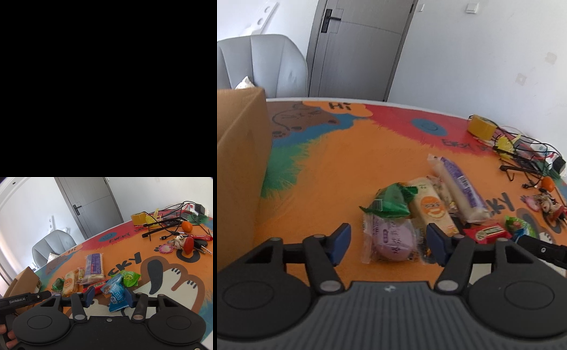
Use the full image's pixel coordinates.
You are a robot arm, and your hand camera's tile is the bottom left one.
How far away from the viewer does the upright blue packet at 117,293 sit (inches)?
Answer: About 5 in
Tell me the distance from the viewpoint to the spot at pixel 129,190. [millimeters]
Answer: About 999 mm
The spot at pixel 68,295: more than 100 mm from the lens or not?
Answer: Yes
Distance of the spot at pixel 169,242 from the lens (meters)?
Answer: About 0.24 m
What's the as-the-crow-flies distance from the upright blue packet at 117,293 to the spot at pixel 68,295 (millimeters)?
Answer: About 140 mm
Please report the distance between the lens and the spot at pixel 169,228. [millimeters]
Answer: About 310 mm
